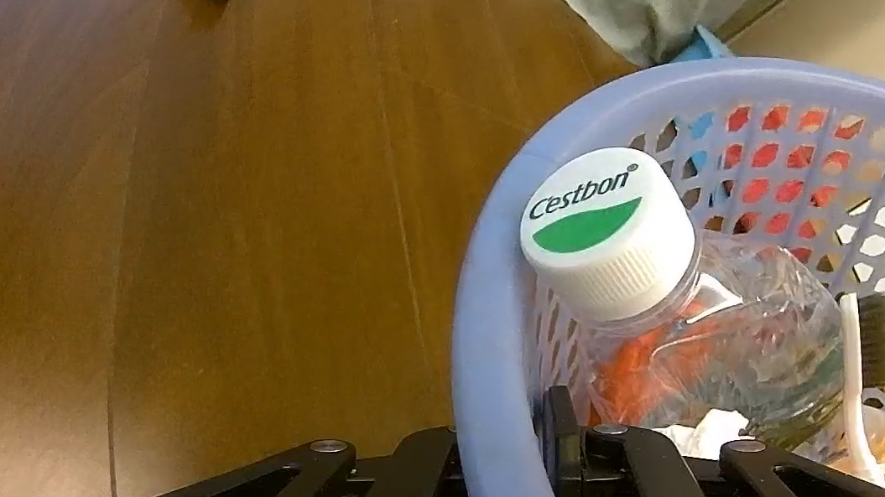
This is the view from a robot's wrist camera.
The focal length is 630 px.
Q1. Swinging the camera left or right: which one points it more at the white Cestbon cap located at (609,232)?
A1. Right.

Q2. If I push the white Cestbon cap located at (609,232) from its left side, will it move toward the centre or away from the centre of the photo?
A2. Away from the centre.

